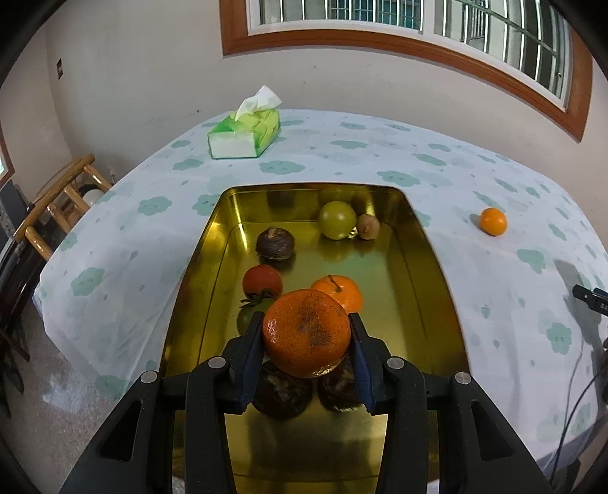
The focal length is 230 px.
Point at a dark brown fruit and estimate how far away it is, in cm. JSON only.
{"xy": [274, 244], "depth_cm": 20.1}
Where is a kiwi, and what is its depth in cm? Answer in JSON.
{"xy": [368, 227], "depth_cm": 21.5}
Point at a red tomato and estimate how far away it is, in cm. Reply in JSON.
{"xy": [262, 280], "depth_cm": 16.8}
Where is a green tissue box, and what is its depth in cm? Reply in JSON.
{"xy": [245, 133], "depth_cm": 33.1}
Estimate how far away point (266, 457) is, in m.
0.11
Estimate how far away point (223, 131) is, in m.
0.33
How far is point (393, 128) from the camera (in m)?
0.48
